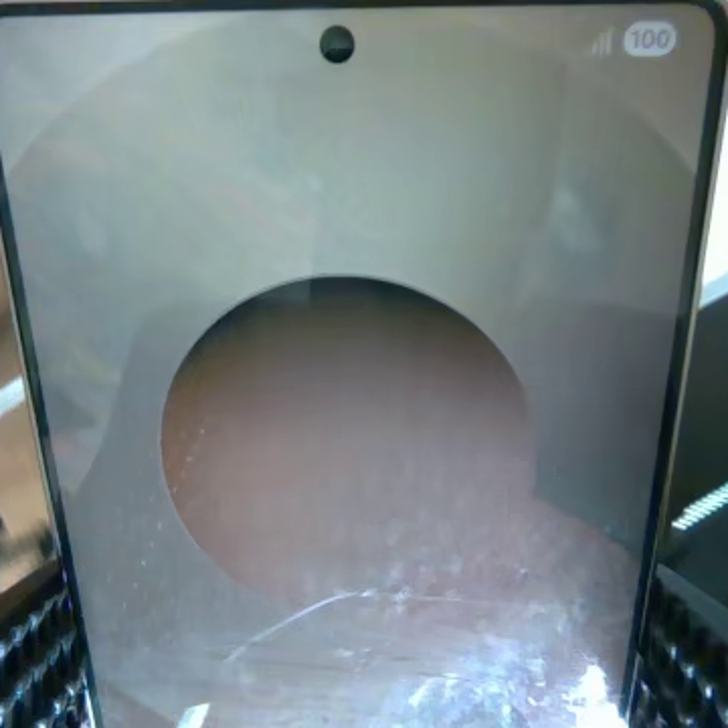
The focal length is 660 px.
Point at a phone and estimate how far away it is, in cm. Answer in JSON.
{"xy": [350, 203], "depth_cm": 7.0}
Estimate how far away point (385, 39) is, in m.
0.065
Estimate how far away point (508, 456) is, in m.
0.078
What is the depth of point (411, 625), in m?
0.086
